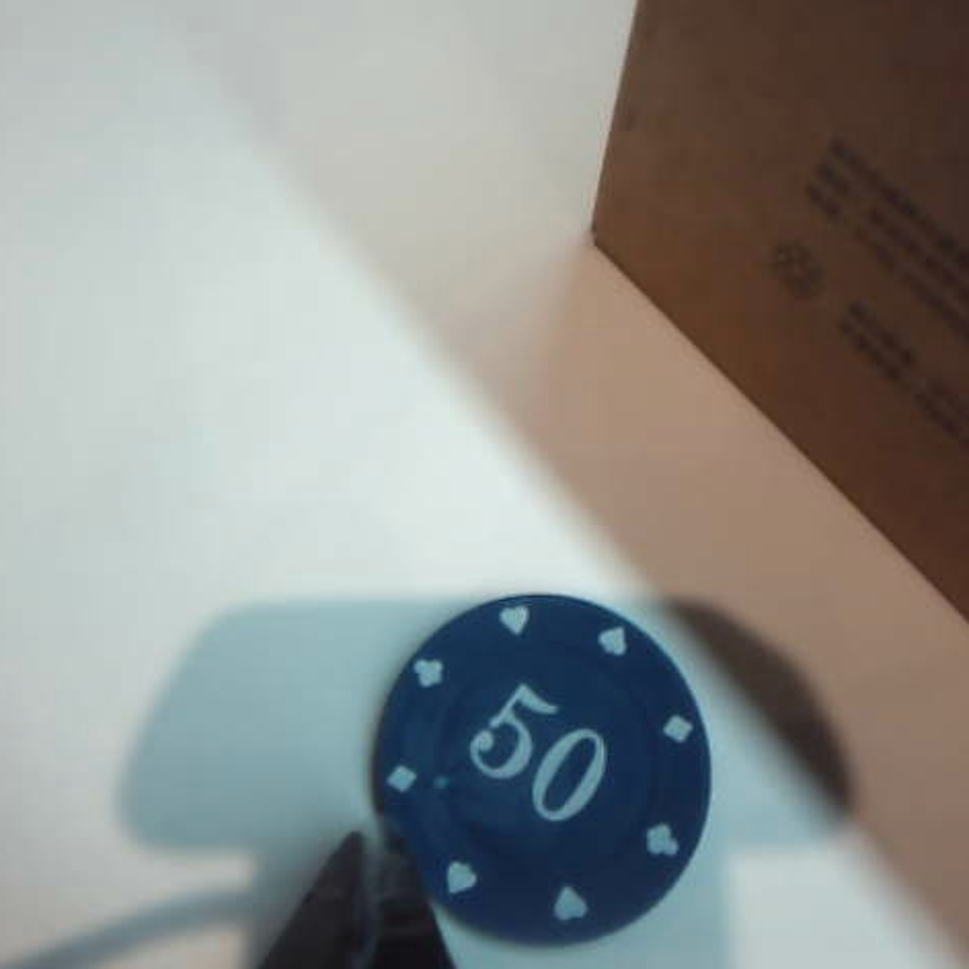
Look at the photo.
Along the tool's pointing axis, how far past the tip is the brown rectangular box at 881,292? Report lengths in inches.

1.2 inches

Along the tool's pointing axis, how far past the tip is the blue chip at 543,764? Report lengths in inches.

0.5 inches

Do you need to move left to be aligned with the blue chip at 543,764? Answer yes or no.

No

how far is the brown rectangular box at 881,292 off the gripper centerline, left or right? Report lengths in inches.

2.0 inches right

